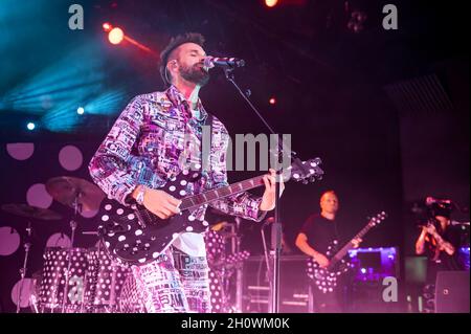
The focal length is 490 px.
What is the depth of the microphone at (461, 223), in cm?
580.9
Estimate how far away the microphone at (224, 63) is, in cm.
284.6
